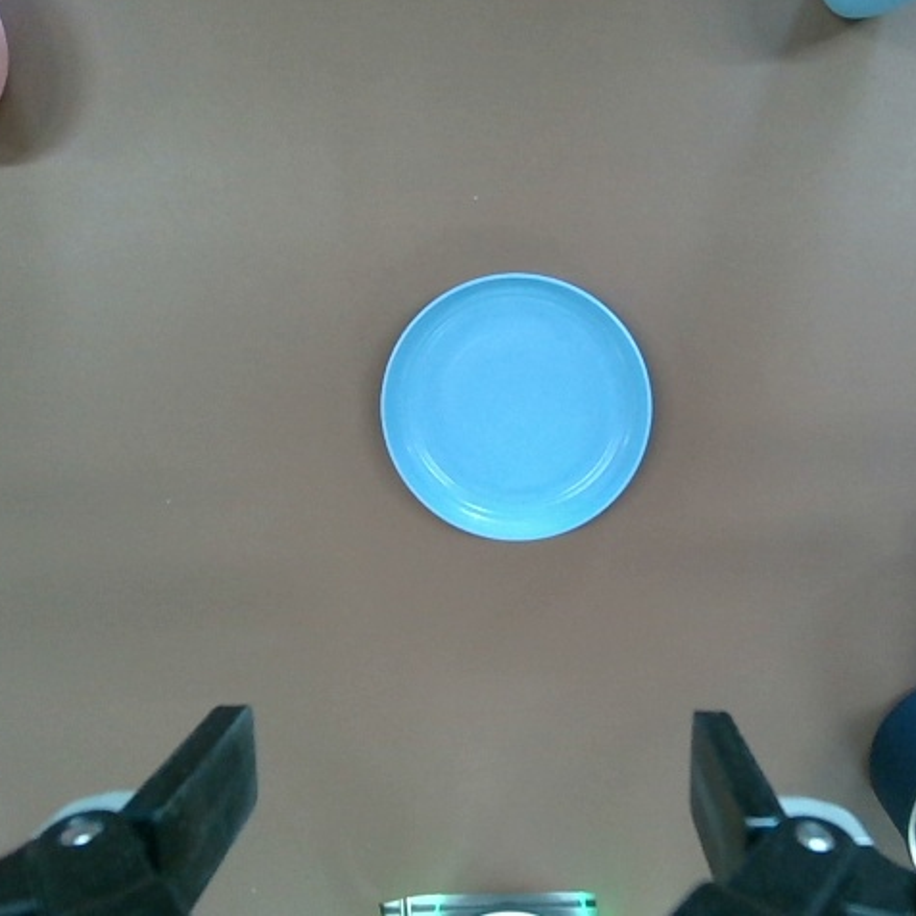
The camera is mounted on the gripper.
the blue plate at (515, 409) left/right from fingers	0.4cm right.
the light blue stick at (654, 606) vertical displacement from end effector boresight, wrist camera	Light blue stick not visible.
